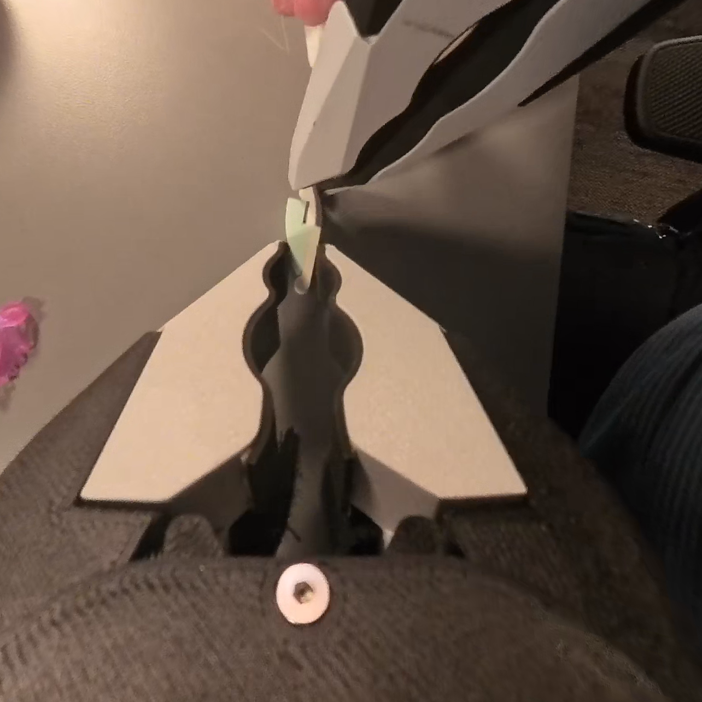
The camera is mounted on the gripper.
The point at (x=648, y=530) lies at roughly 202 millimetres from the camera.
In this photo, of the point at (x=616, y=111) and the point at (x=691, y=363), the more distant one is the point at (x=616, y=111).
In camera coordinates, the point at (x=471, y=478) has a depth of 72 millimetres.
In this image, the depth of the point at (x=394, y=320) is roughly 101 millimetres.
The point at (x=237, y=644) appears at a camera distance of 50 millimetres.
The camera is separated from the point at (x=532, y=69) by 109 millimetres.
Measured in 3D, the distance from the point at (x=471, y=478) to the point at (x=648, y=530) is 172 millimetres.
